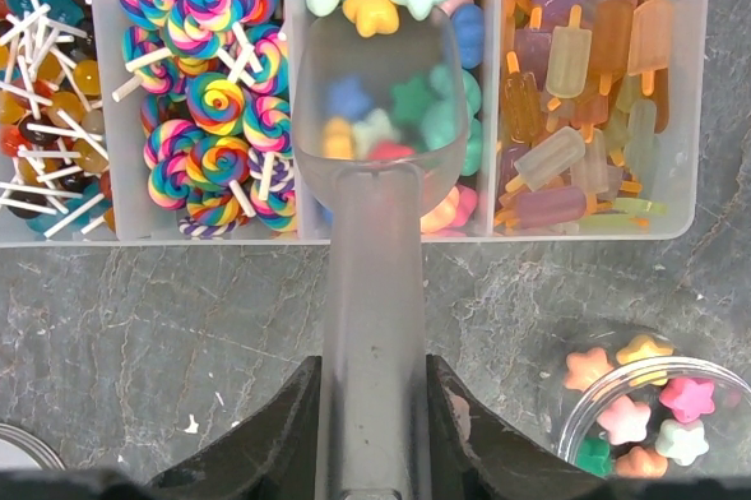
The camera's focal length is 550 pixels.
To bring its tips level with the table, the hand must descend 12.1 centimeters.
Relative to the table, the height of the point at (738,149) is 0.0 centimeters.
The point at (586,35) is 2.8 centimeters above the table.
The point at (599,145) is 2.7 centimeters above the table.
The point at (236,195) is 3.4 centimeters above the table.
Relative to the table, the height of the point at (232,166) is 3.2 centimeters.
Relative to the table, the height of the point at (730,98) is 0.0 centimeters.
